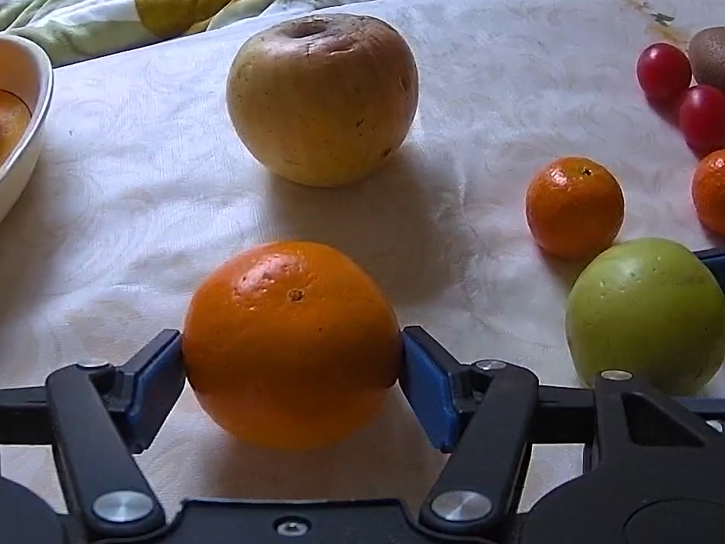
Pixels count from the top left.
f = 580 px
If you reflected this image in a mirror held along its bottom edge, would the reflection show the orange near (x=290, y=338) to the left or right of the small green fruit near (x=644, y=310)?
Left.
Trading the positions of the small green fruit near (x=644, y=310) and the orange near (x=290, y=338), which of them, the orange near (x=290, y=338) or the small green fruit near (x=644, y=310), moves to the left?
The small green fruit.
